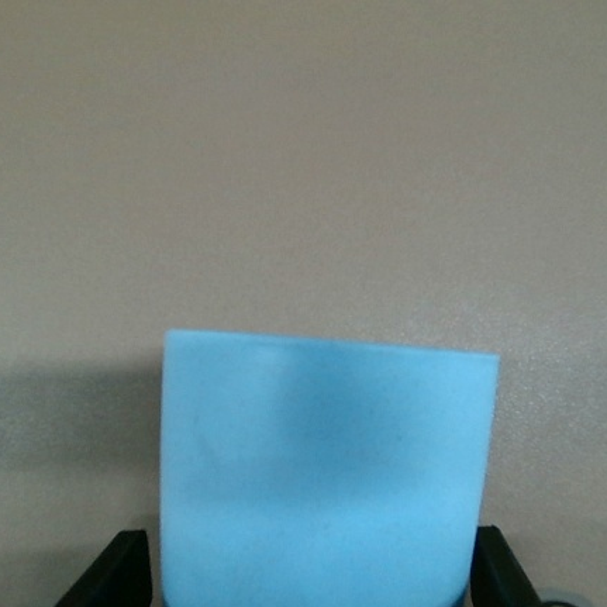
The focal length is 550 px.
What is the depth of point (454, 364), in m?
0.110
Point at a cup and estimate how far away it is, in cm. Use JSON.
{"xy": [323, 461], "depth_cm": 10.4}
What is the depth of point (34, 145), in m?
0.176
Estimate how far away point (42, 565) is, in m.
0.159
